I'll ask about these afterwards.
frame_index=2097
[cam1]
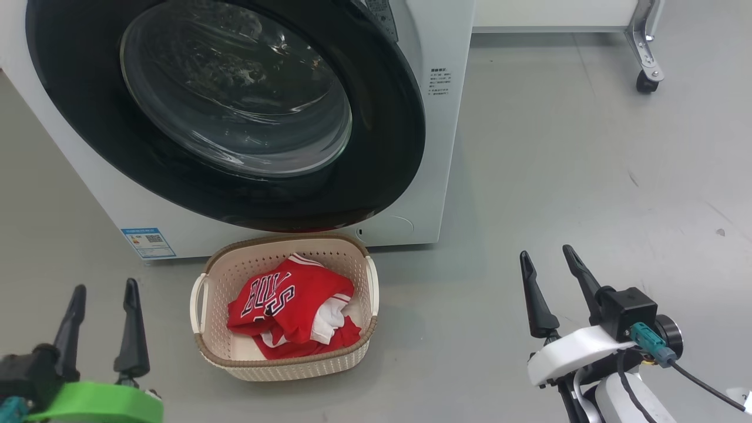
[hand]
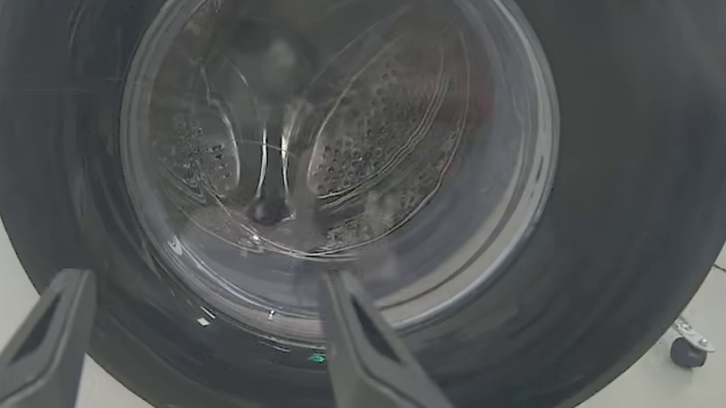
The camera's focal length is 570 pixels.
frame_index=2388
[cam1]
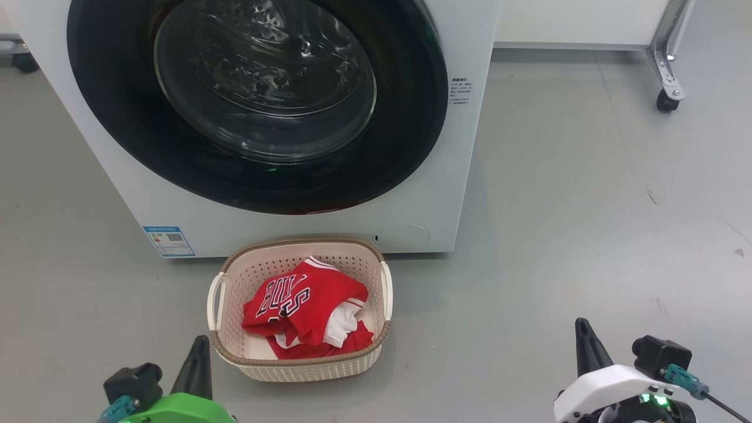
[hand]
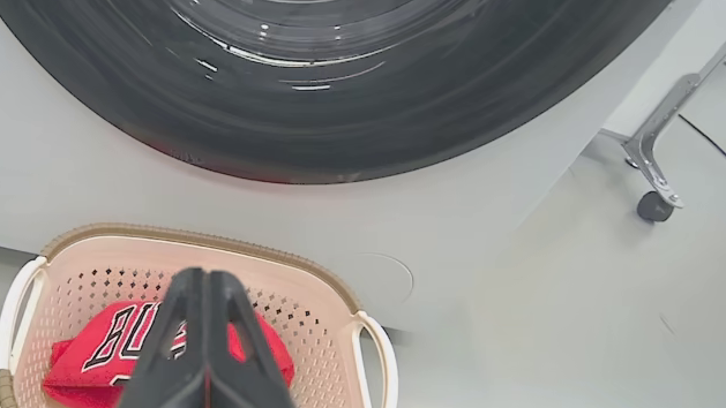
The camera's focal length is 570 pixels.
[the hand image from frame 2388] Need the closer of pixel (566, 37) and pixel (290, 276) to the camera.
Pixel (566, 37) is closer to the camera.
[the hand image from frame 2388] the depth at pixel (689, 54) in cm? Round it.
It's 113 cm away.
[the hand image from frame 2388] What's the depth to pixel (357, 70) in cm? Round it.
41 cm, roughly.
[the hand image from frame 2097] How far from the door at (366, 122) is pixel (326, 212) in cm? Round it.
Around 8 cm, point to point.
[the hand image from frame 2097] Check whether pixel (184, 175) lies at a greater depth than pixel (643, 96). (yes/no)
Yes
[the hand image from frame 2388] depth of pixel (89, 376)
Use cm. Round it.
40 cm or so.
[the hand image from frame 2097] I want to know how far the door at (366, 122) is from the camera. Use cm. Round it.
Depth: 45 cm.
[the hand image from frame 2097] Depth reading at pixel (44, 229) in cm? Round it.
Estimated at 37 cm.
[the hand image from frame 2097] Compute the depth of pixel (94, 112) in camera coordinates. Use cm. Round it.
I'd say 37 cm.
